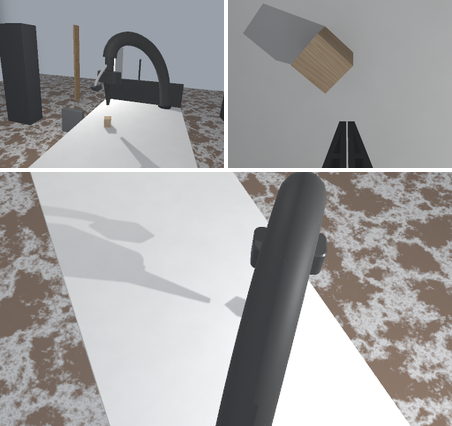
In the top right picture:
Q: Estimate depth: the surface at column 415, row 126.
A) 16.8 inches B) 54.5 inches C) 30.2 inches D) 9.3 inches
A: D
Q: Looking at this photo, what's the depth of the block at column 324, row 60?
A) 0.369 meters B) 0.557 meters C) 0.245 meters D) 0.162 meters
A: D
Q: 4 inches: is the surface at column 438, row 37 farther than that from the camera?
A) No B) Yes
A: B
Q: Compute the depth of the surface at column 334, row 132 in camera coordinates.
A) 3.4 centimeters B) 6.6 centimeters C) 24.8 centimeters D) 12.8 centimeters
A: C
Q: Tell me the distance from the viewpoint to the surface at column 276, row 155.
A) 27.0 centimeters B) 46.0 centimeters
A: A
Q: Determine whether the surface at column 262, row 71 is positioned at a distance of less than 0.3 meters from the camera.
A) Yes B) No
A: A
